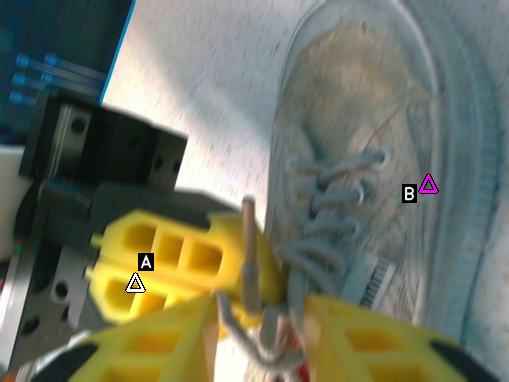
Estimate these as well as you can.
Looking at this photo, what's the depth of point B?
11.1 centimeters
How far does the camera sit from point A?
10.5 centimeters
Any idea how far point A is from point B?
10.9 centimeters
